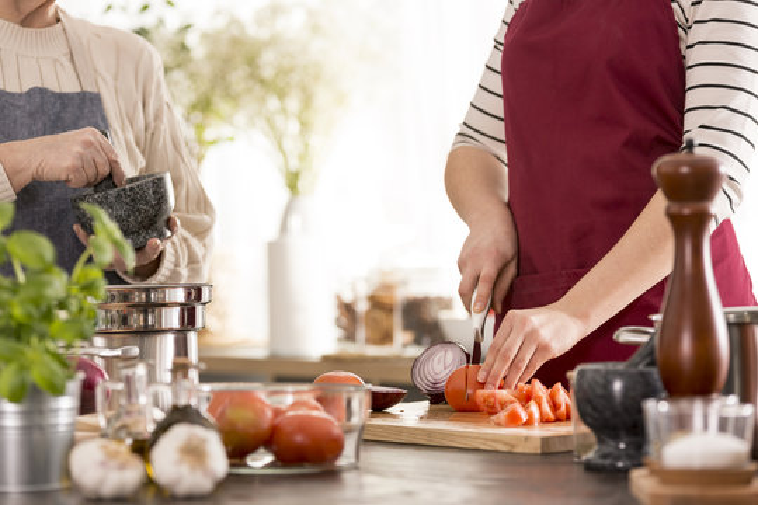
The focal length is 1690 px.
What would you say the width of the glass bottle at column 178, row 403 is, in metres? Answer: Measured across, the glass bottle at column 178, row 403 comes to 0.062 m.
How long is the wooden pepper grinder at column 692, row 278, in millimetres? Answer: The real-world length of the wooden pepper grinder at column 692, row 278 comes to approximately 206 mm.
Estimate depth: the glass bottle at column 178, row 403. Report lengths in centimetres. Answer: In this image, the depth of the glass bottle at column 178, row 403 is roughly 143.0 cm.
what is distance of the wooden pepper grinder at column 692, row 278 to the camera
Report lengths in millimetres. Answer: In this image, the depth of the wooden pepper grinder at column 692, row 278 is roughly 1389 mm.
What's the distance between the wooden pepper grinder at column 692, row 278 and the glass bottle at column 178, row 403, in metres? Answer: Straight-line distance, the wooden pepper grinder at column 692, row 278 to the glass bottle at column 178, row 403: 0.441 m.
